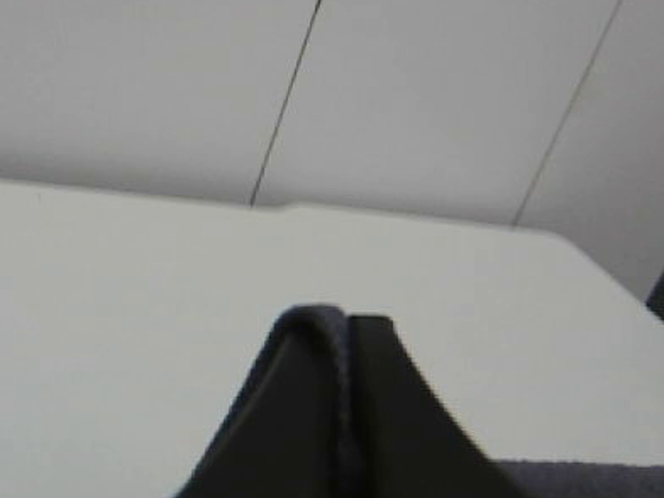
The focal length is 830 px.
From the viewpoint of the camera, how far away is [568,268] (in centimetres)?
103.0

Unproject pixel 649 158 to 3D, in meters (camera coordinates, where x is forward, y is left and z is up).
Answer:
(1.204, -0.459, 0.131)

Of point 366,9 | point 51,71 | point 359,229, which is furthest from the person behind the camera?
point 359,229

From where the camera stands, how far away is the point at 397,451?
85 millimetres

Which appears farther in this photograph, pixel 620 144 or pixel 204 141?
pixel 620 144

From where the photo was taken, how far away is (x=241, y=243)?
823mm

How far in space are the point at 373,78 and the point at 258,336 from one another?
36.1cm

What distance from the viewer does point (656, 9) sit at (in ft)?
3.425

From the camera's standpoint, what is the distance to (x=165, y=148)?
871 mm

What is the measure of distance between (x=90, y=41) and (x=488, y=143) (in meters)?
0.506

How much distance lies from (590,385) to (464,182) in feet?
1.140

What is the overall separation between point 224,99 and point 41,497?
479 mm

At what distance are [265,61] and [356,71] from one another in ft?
0.357

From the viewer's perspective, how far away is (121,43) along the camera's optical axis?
794mm

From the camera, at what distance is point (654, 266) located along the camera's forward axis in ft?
4.476

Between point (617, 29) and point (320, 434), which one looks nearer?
point (320, 434)

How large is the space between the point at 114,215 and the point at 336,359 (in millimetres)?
719

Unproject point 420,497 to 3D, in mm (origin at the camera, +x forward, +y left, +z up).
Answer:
(77, -8, -22)

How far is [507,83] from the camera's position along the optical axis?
1005mm

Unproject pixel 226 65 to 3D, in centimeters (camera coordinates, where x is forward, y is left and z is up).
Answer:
(84.5, 10.9, 18.9)

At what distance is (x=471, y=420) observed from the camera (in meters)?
0.686

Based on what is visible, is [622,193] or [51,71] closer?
[51,71]

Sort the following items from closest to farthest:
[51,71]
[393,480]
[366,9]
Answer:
[393,480] < [51,71] < [366,9]
